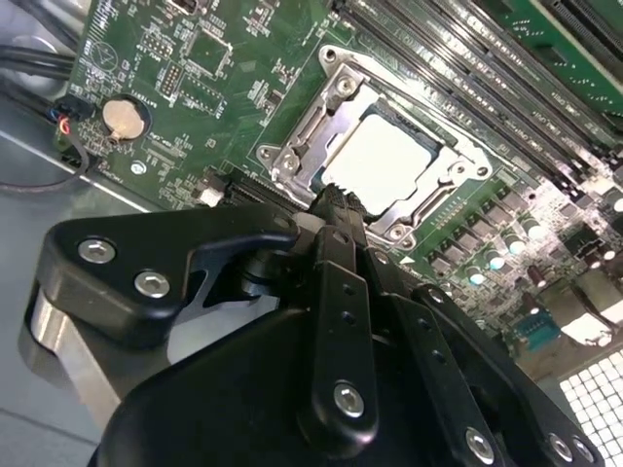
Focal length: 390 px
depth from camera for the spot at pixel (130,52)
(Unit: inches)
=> Roughly 6.8 inches.
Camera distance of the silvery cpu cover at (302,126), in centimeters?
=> Roughly 18.2 centimeters.
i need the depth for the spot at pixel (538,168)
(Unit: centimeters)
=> Roughly 18.6 centimeters.
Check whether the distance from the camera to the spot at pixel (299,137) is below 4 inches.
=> No.
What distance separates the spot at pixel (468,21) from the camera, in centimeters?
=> Roughly 15.5 centimeters.
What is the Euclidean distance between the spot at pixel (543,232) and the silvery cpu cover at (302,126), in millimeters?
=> Roughly 137 millimeters.
